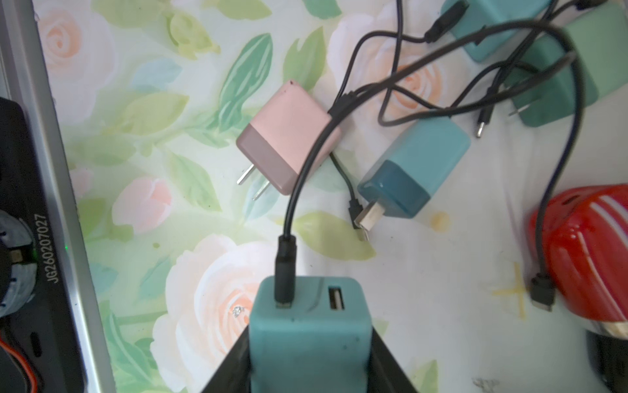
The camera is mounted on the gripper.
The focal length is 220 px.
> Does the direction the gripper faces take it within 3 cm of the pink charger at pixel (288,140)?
no
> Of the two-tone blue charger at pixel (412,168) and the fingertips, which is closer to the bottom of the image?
the fingertips
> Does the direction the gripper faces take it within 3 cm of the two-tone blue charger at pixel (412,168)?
no
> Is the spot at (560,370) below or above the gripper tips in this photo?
below
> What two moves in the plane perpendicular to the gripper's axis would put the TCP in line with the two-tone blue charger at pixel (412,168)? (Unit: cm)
right by 4.5 cm; up by 5.8 cm
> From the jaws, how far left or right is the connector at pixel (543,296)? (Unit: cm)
right by 13.4 cm
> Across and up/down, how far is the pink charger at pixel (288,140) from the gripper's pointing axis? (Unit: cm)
left by 1.1 cm; up by 6.6 cm
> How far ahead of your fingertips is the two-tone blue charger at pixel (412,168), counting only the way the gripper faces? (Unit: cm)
3.0 cm
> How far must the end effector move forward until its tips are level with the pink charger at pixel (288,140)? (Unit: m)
0.049 m
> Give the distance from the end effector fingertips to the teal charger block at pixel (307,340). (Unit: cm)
2.8 cm
